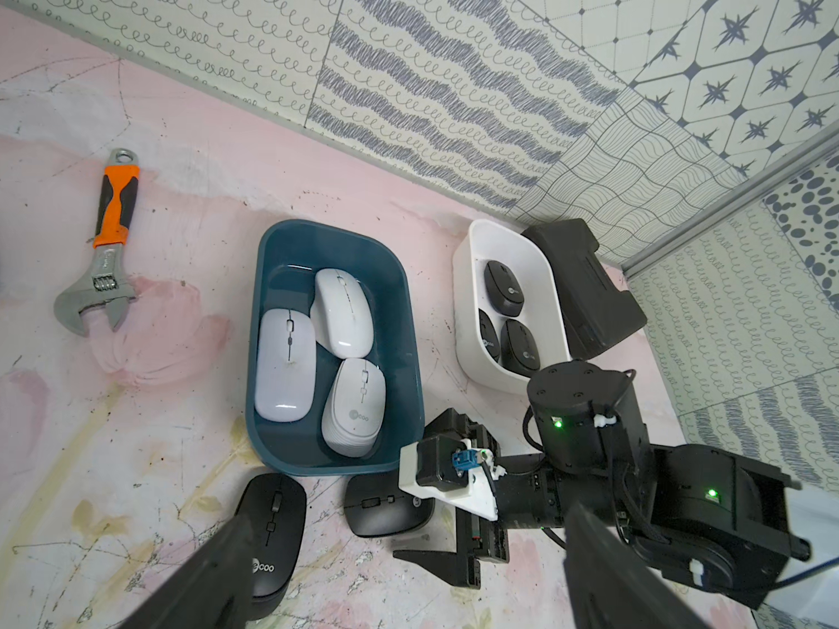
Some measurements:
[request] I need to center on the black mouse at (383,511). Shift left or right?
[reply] left
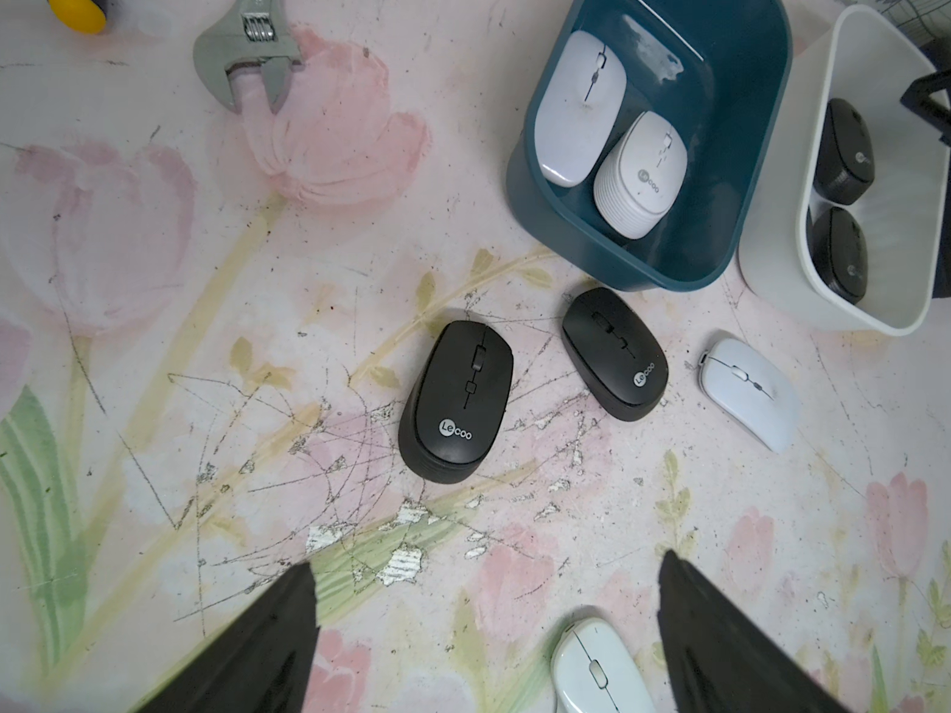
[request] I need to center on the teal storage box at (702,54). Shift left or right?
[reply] right
